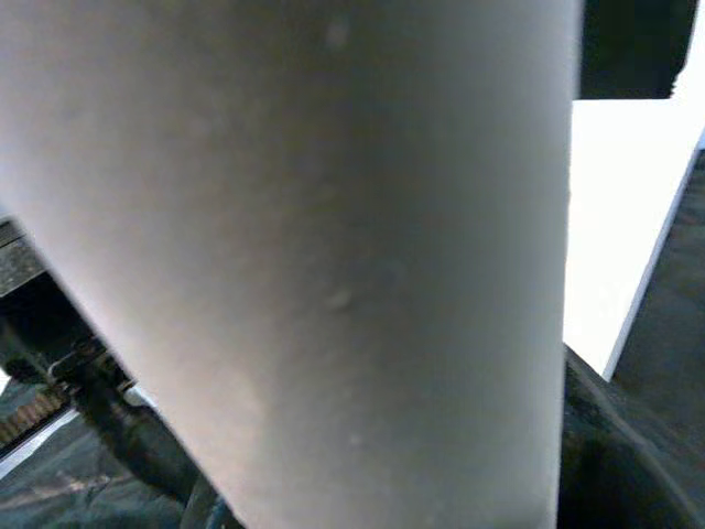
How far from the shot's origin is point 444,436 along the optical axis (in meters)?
0.055

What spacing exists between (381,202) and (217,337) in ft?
0.080

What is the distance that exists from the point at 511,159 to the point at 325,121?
1.9 centimetres

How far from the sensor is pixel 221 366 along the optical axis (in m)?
0.052

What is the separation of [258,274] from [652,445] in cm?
5.9

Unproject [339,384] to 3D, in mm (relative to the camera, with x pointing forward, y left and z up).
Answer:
(51, 2, -14)

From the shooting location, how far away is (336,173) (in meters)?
0.042

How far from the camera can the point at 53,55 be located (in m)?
0.040

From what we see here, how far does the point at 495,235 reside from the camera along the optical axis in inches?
1.85

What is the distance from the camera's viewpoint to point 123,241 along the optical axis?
0.155 ft

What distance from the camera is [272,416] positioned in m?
0.054

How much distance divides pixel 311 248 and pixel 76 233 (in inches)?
1.05

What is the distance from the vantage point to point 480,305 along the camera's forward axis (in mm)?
49

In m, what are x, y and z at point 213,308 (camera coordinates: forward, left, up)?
(0.049, 0.015, -0.005)

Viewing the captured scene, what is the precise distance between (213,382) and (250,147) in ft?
0.096

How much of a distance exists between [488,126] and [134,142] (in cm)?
3.4

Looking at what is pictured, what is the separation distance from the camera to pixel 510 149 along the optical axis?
0.045 meters

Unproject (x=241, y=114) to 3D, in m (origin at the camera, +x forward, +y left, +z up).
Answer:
(0.041, 0.010, 0.013)
